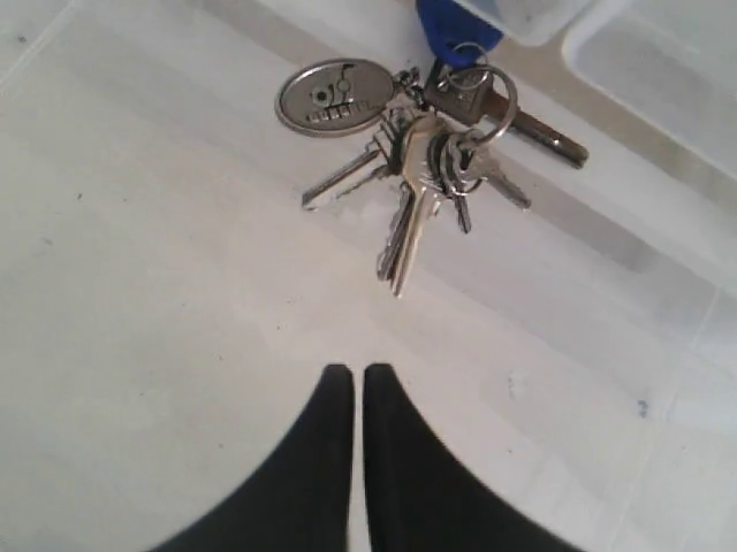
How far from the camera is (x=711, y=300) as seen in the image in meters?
0.309

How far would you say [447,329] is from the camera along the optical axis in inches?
10.58

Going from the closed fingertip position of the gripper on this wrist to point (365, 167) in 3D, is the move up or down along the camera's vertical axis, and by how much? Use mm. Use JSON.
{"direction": "up", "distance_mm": 72}

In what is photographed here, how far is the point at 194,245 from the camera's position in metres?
0.249

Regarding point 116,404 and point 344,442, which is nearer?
point 344,442

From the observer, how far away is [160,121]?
10.11 inches

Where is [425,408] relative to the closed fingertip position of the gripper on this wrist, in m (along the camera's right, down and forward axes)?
(0.027, 0.040, 0.137)

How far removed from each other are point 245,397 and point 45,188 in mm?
121

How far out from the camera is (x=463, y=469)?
80 millimetres

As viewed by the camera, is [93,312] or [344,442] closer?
[344,442]

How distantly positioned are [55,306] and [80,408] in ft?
0.138

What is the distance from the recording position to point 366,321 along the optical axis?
0.260 meters

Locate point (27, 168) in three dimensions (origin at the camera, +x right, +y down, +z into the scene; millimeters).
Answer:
(-142, -34, 239)

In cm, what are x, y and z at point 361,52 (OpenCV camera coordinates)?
(-0.3, -10.1, 29.0)

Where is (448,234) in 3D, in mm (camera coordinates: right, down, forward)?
(40, -8, 280)

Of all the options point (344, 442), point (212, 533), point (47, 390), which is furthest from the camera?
point (47, 390)

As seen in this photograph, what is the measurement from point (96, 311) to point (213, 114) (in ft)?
0.331

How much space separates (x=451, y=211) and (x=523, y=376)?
0.087 metres

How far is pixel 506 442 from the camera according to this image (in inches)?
10.35

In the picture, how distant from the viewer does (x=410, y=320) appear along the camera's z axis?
265 mm

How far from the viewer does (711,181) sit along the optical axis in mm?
328

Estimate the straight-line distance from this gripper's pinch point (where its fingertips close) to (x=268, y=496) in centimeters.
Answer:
5.1

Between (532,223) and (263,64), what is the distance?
0.512ft

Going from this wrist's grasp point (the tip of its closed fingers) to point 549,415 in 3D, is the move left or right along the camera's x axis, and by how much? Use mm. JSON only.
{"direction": "right", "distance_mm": 88}

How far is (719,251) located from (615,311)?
7.9 centimetres

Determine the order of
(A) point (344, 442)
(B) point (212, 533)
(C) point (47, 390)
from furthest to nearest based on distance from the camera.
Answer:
(C) point (47, 390), (A) point (344, 442), (B) point (212, 533)
